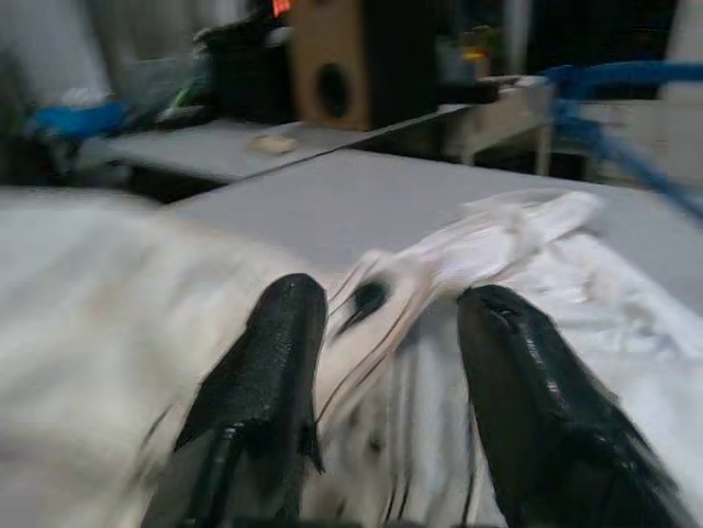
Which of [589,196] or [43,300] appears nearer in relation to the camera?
[43,300]

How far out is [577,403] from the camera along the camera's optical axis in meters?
0.063

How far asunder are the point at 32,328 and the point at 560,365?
0.161 m

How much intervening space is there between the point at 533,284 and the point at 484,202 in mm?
156

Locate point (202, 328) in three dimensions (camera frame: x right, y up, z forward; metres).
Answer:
(-0.051, -0.021, 0.150)

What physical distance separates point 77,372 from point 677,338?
0.303 meters

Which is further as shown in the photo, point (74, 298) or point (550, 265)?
point (550, 265)

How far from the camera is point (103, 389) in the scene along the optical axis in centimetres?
13.8

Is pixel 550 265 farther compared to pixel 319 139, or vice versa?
pixel 319 139

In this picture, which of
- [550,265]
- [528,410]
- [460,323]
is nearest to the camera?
[528,410]

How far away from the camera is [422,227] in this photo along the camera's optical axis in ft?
1.543

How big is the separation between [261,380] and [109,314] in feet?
0.377

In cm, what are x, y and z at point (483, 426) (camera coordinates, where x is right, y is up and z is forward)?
(2.5, -3.1, 8.5)

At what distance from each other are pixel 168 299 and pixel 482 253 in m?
0.271

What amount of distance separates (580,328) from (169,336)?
0.718 ft

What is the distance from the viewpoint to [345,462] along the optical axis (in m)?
0.181

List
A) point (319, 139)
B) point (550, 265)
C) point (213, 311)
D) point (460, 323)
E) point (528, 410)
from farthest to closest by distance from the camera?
point (319, 139) > point (550, 265) > point (213, 311) > point (460, 323) > point (528, 410)

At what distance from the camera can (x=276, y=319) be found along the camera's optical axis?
7.8 cm

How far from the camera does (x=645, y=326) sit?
26.6cm

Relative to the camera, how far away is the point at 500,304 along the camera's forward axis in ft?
0.277

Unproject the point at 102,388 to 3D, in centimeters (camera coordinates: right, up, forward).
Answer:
(-7.8, -3.9, 13.9)

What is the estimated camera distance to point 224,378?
6.7 cm

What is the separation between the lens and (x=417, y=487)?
16.8cm
